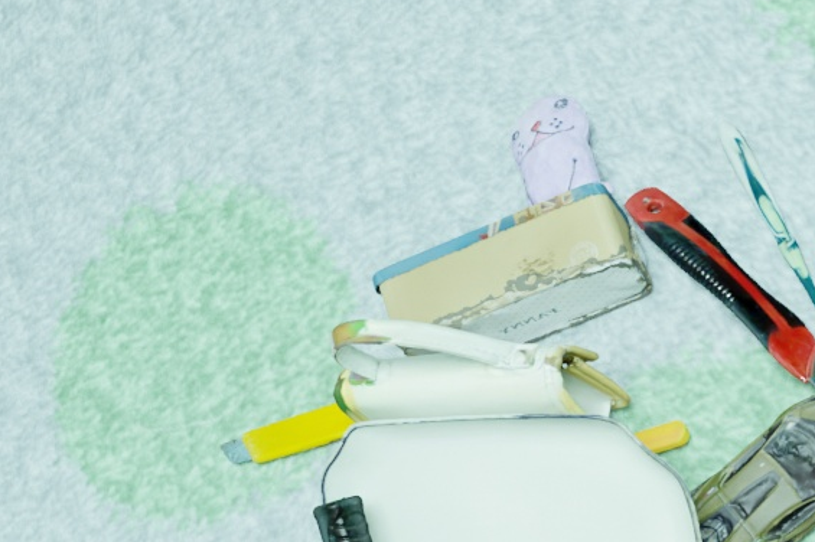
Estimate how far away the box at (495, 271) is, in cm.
87.9
